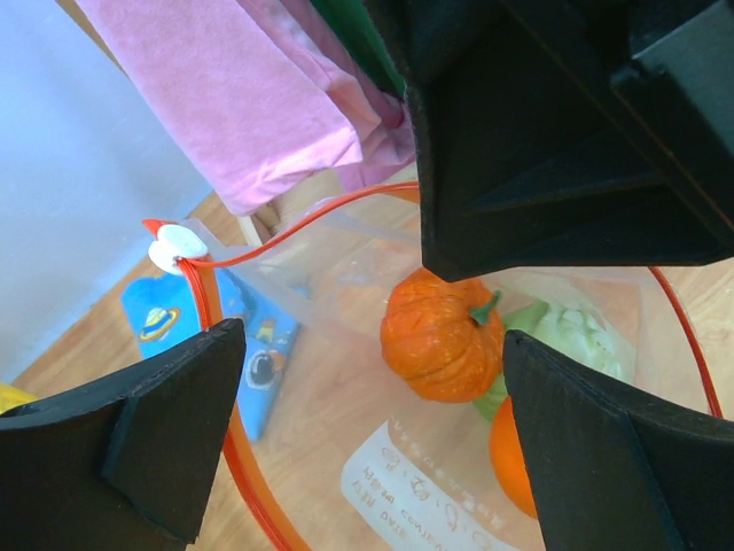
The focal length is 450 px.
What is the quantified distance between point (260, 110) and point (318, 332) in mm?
245

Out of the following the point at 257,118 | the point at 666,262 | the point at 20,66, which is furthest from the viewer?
the point at 20,66

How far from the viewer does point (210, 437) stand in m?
0.121

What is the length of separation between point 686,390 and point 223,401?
326 millimetres

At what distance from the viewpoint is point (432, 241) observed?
12.1cm

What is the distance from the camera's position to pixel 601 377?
0.102 m

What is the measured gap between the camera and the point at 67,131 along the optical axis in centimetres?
46.1

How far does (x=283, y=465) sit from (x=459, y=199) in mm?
352

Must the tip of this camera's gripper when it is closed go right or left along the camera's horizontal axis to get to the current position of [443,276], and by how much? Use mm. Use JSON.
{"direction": "right", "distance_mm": 21}

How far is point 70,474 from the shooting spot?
0.065m

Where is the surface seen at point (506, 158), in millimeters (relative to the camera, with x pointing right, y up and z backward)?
(26, 24, -88)

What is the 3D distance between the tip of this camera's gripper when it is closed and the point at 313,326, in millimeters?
301

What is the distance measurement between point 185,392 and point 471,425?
0.290m

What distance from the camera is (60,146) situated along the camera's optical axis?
1.522 feet

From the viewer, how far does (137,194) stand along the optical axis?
0.543 m

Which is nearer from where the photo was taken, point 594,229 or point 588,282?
point 594,229

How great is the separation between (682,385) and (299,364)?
31.3cm

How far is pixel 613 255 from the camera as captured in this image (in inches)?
3.73

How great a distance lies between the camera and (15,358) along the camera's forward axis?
550 millimetres

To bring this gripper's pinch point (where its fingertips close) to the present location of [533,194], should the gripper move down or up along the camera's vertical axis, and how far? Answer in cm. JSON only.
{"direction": "up", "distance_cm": 3.5}

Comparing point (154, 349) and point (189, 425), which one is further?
point (154, 349)

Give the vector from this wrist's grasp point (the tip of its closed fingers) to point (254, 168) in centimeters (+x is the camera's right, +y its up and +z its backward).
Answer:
(-7.2, 8.6, -12.3)

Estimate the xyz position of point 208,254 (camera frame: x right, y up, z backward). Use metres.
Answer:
(-0.052, 0.008, -0.141)

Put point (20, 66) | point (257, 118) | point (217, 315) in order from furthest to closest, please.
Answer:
point (20, 66) → point (257, 118) → point (217, 315)

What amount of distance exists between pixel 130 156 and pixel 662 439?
57.8cm

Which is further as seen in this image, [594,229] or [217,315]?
[217,315]

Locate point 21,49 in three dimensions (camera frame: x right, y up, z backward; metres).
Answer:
(-0.322, 0.210, -0.405)
